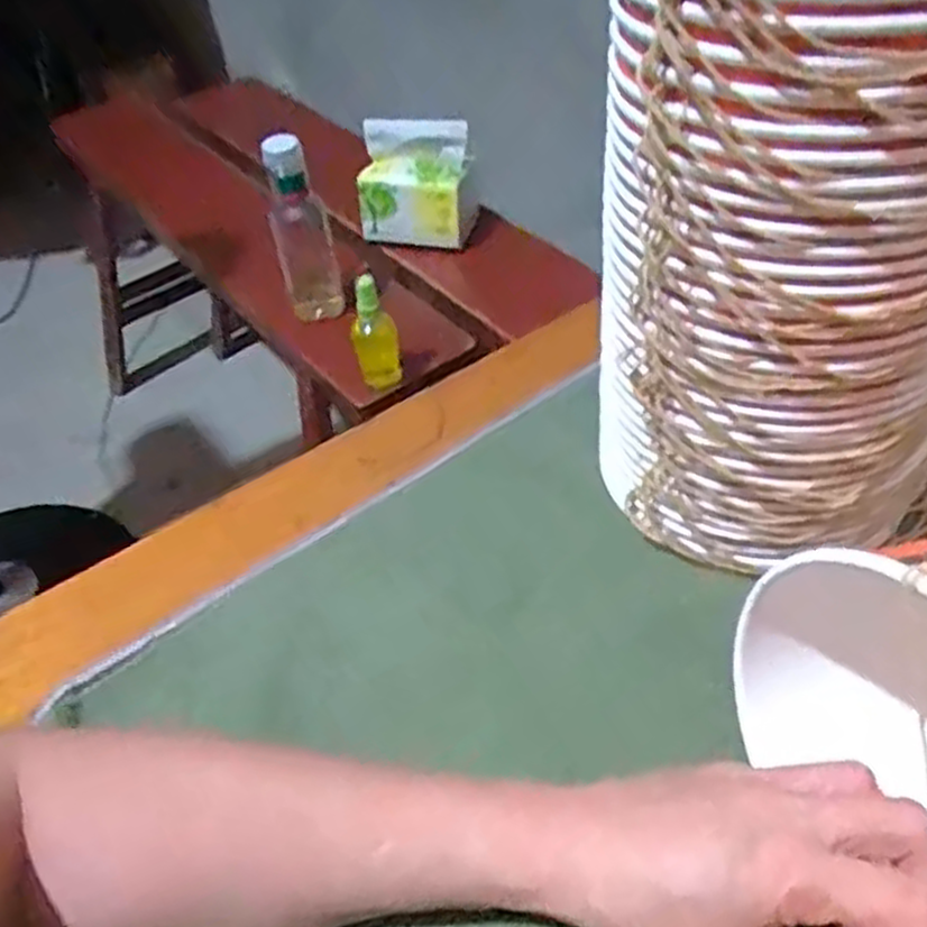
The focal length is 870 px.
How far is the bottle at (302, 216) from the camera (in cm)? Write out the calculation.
Edge pixels: (276, 133), (322, 320)
True span ≈ 21.6 cm
Span in the image = √((322 − 276)² + (320 − 133)²) = 193 px
Depth = focal length × true span ÷ span in the image = 870 × 21.6 ÷ 193 = 97.4 cm
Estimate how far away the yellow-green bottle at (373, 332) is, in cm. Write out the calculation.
Edge pixels: (357, 277), (392, 388)
True span ≈ 11.7 cm
Span in the image = √((392 − 357)² + (388 − 277)²) = 116 px
Depth = focal length × true span ÷ span in the image = 870 × 11.7 ÷ 116 = 87.8 cm
